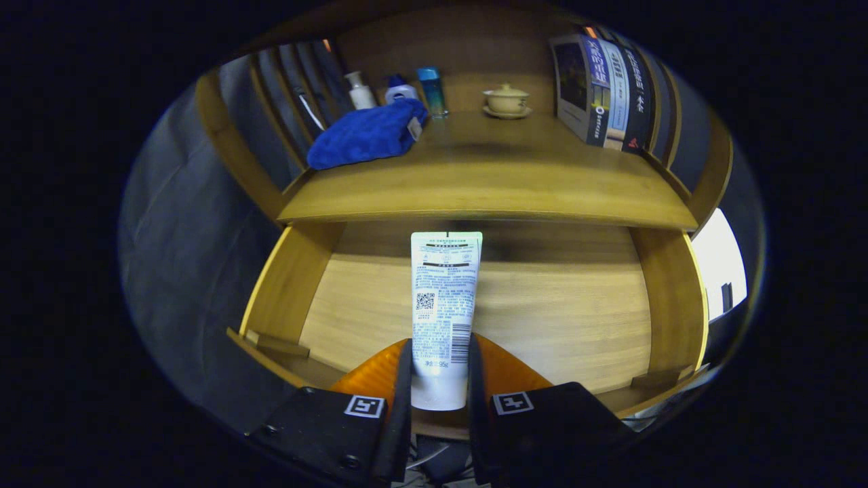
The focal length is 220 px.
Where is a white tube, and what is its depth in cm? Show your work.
Position in the image: (444, 305)
Endpoints: (411, 321), (472, 321)
Apparent span = 472 - 411 = 61 px
Actual span ~ 3.5 cm
Depth = focal length * actual span / apparent span = 220 * 3.5 / 61 = 12.6 cm
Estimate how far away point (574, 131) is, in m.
0.247
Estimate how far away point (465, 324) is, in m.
0.117
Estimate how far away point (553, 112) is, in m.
0.329
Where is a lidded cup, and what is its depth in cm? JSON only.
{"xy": [506, 100], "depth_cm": 28.5}
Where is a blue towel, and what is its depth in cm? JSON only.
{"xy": [366, 135], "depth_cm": 25.4}
